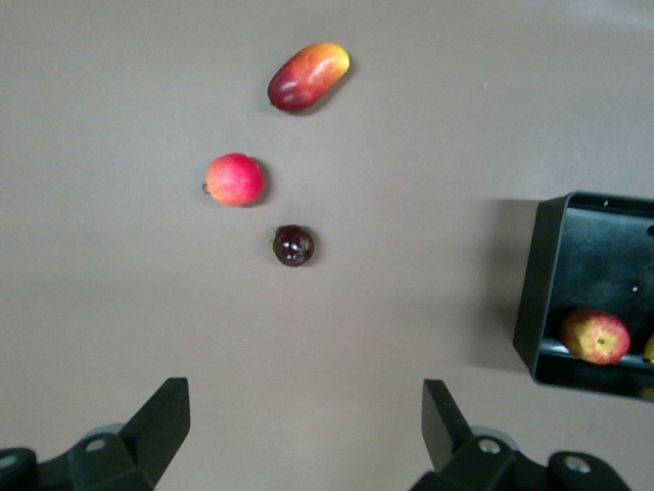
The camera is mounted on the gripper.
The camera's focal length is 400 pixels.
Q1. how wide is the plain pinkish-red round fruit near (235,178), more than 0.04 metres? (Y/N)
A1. Y.

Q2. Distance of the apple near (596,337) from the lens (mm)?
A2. 508 millimetres.

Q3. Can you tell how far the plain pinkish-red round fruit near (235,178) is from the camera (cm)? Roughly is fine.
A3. 54 centimetres.

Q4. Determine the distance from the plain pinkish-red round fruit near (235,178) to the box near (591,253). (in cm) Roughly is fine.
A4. 51 centimetres.

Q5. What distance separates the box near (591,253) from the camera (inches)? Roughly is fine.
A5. 22 inches.

